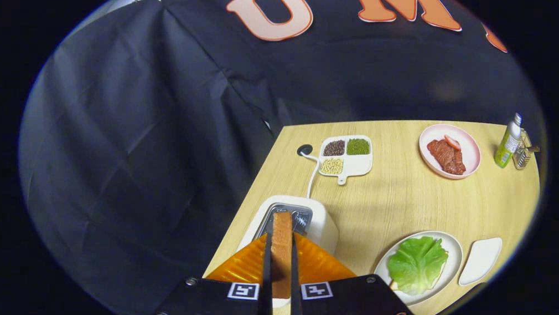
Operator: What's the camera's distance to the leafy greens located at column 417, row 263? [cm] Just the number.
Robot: 20.3
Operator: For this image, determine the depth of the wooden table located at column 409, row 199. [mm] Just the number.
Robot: 332
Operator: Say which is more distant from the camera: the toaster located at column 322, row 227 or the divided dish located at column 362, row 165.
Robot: divided dish
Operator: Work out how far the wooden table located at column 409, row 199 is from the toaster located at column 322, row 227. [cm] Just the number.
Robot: 26.0
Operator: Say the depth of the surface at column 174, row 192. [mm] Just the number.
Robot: 718
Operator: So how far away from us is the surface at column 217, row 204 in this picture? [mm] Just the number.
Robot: 899
